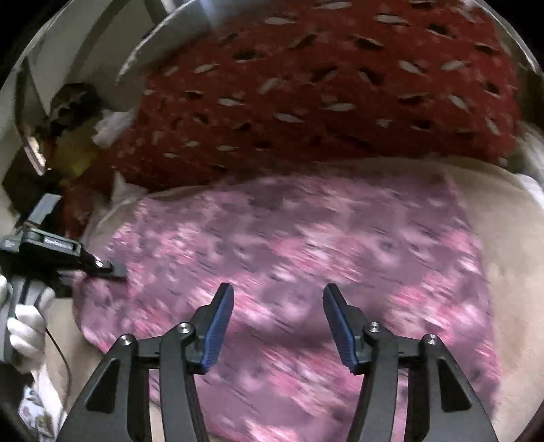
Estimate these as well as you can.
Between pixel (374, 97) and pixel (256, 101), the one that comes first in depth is pixel (374, 97).
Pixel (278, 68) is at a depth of 24.1 centimeters.
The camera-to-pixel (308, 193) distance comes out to 22.2 centimeters.
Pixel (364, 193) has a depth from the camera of 20.3 centimeters.
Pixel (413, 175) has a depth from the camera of 20.6 centimeters.
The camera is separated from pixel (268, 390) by 12.1 centimeters.
